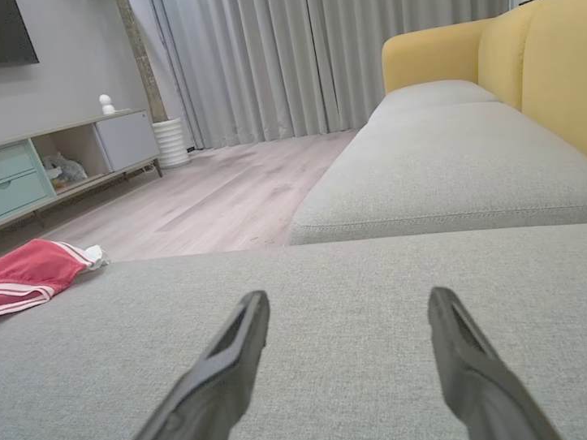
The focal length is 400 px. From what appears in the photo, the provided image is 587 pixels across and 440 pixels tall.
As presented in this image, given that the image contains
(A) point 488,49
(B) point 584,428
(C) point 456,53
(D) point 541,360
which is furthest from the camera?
(C) point 456,53

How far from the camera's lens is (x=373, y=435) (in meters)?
0.197

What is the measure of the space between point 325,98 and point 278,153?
32.20 inches

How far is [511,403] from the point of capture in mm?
63

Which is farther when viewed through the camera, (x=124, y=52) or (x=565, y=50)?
(x=124, y=52)

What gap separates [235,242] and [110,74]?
2380 millimetres

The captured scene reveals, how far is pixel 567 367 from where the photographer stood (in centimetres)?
20.6

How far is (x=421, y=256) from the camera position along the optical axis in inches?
14.86

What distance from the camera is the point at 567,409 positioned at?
0.182 m

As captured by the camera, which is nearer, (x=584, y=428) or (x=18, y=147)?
(x=584, y=428)

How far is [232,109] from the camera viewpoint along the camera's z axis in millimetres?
3999

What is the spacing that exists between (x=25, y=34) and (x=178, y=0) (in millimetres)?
1570

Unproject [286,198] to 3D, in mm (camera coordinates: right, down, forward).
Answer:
(-33, -103, 2051)

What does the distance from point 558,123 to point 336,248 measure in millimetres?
869

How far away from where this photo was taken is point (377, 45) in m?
3.467

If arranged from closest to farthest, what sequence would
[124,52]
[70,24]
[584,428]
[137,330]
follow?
1. [584,428]
2. [137,330]
3. [70,24]
4. [124,52]

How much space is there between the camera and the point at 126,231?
6.779ft

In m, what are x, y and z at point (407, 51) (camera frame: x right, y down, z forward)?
(0.739, -1.085, 2.660)

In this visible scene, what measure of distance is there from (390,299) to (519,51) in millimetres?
1517

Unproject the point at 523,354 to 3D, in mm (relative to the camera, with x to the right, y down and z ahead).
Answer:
(140, 82, 222)

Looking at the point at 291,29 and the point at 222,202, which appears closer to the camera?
the point at 222,202

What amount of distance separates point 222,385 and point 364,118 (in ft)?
12.362

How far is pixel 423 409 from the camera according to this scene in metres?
0.204
